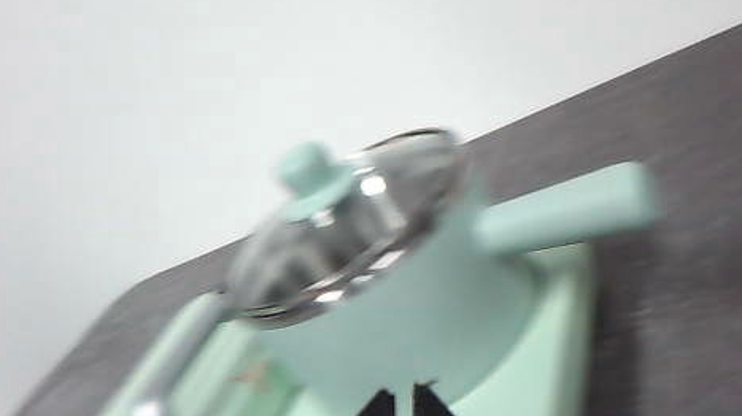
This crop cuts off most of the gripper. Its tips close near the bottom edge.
the steamer located at (x=412, y=308) depth along approach from fingertips: 7.8 inches
hand lateral shift for the steamer located at (x=412, y=308): Right: 0.2 inches
